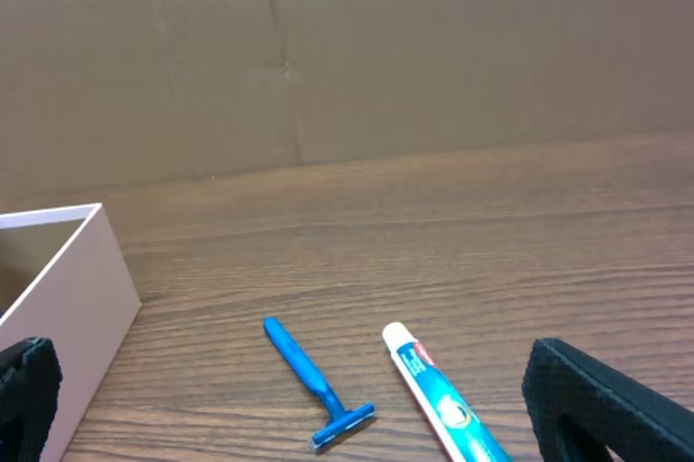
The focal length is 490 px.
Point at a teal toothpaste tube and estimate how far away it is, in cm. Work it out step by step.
Location: (465, 438)
Edges: (424, 411), (454, 388)
Size in the image = √((454 - 424)² + (411 - 388)²) = 38 px
Real size ≈ 2.1 cm
Distance from the camera = focal length × real size / size in the image = 490 × 2.1 / 38 = 27.1 cm
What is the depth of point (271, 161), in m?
0.648
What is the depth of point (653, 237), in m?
0.395
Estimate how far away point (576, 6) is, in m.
0.520
